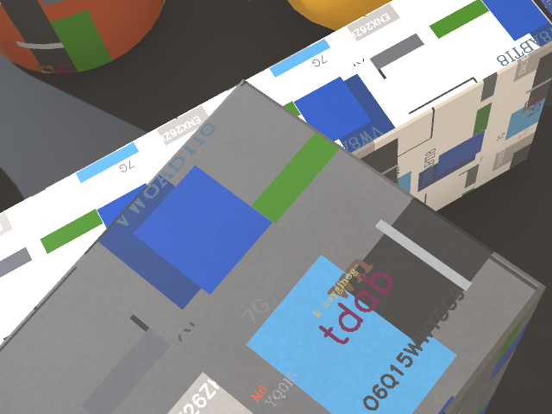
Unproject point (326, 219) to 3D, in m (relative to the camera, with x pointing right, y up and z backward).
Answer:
(0.008, -0.002, -0.151)

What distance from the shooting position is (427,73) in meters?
0.289

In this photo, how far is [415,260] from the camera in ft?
0.482

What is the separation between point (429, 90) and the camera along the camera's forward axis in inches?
11.31

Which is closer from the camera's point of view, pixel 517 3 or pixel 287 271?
pixel 287 271

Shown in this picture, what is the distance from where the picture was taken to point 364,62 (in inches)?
11.54

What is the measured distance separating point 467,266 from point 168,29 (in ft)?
0.935

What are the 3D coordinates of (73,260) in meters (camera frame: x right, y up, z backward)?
(-0.058, -0.015, -0.278)

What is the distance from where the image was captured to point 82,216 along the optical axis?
28.3 centimetres

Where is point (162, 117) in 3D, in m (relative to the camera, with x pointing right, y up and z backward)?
(-0.046, 0.036, -0.392)

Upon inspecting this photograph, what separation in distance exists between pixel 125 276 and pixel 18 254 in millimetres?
139

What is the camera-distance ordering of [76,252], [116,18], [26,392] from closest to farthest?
[26,392] → [76,252] → [116,18]

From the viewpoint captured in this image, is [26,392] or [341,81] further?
[341,81]

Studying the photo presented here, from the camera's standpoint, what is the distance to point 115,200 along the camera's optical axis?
28.4 centimetres

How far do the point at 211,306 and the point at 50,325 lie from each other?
0.98 inches

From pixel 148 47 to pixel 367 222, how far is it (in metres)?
0.273

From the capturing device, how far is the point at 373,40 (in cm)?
29.6

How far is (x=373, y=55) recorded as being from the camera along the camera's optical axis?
0.964ft

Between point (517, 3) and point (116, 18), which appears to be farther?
point (116, 18)

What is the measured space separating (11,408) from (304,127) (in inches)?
2.47

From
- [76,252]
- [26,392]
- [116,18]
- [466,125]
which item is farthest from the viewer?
[116,18]

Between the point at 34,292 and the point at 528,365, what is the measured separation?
171 mm

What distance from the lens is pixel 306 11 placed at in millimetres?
369
